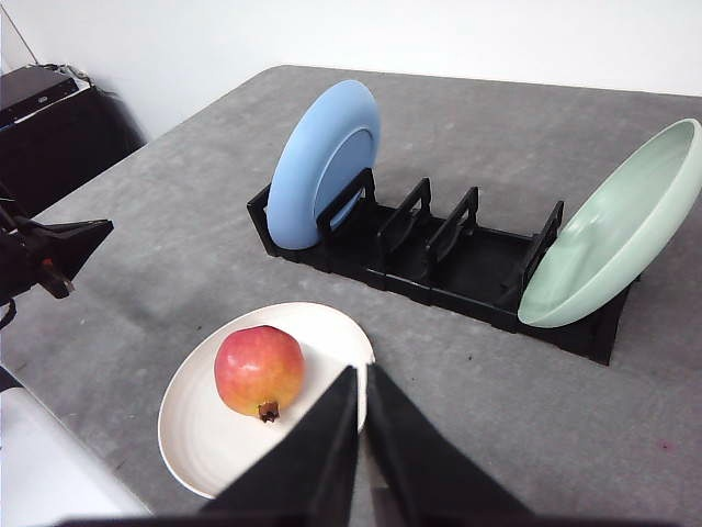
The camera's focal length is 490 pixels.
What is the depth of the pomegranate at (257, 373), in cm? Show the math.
True span ≈ 7.6 cm
Opposite edges: (244, 414), (273, 328)
Span in the image = √((273 − 244)² + (414 − 328)²) = 91 px
Distance from the camera = focal length × true span / span in the image = 490 × 7.6 / 91 = 40.9 cm
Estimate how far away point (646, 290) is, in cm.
46.7
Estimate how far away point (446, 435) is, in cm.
40.4
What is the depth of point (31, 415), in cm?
51.5
